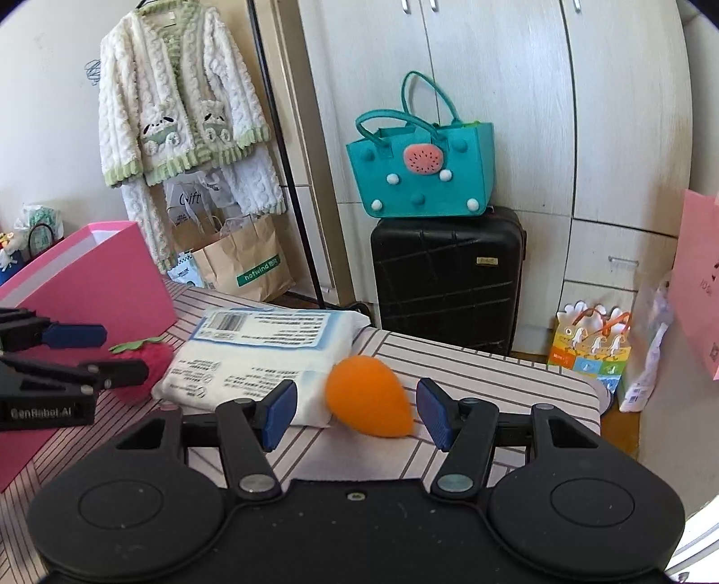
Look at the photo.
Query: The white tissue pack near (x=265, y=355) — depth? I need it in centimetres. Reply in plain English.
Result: The white tissue pack near (x=265, y=355) lies at roughly 21.0 cm from the camera.
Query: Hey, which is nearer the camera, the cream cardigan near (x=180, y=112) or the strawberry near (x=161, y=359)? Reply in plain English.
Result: Of the cream cardigan near (x=180, y=112) and the strawberry near (x=161, y=359), the one in front from the camera's view is the strawberry.
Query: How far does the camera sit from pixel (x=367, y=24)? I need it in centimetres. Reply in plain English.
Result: Pixel (x=367, y=24) appears at a camera distance of 61.2 cm.
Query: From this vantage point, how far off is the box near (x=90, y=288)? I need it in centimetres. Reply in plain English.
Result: From the lens, the box near (x=90, y=288) is about 20.9 cm away.
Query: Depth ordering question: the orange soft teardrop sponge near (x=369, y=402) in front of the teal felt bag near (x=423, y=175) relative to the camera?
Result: Yes
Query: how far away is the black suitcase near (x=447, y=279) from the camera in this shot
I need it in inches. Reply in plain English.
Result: From where the picture was taken, the black suitcase near (x=447, y=279) is about 27.9 in away.
